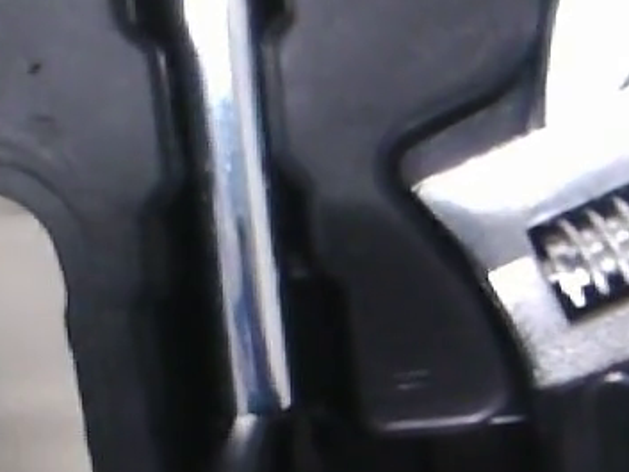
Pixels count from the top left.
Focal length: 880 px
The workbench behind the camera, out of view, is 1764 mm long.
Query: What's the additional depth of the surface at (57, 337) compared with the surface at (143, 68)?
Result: About 3.2 centimeters
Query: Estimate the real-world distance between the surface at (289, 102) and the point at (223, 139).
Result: About 1.0 centimeters
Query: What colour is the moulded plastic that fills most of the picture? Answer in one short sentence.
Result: The moulded plastic is black.
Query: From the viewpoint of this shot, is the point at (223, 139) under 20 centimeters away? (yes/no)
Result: Yes
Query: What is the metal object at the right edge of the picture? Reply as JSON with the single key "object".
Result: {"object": "adjustable wrench"}
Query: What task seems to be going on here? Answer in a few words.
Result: Picking or placing tools, probably
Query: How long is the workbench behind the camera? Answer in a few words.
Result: 1764 mm long
